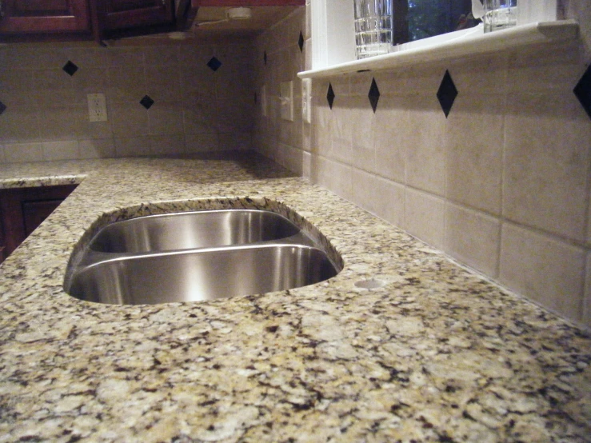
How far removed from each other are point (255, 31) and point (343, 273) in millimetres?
1613

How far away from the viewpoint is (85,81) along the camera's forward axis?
2471mm

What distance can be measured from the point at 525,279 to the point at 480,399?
26 cm

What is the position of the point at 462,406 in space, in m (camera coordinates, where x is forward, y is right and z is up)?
(0.45, 0.14, -0.16)

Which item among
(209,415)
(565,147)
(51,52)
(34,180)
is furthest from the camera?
(51,52)

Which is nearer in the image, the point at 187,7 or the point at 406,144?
the point at 406,144

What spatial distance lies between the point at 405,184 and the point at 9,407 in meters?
0.74

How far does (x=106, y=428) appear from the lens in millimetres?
432

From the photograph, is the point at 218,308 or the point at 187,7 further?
the point at 187,7

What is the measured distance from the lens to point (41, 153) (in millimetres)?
2459

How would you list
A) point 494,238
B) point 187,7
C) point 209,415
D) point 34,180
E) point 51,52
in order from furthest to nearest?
point 51,52 > point 34,180 > point 187,7 > point 494,238 > point 209,415

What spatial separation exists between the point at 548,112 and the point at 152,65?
224 centimetres

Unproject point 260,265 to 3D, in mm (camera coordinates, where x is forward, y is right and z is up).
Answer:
(1155, -78, -97)

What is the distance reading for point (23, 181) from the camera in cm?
196

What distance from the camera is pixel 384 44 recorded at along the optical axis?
1.15m

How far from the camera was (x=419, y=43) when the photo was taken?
44.4 inches

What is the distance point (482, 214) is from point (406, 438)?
43cm

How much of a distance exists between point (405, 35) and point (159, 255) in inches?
30.1

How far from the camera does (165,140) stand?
260 centimetres

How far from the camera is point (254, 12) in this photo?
162 centimetres

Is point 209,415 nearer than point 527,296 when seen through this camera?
Yes

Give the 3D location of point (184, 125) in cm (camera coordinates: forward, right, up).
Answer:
(261, -56, 48)

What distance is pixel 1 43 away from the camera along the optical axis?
2.14m
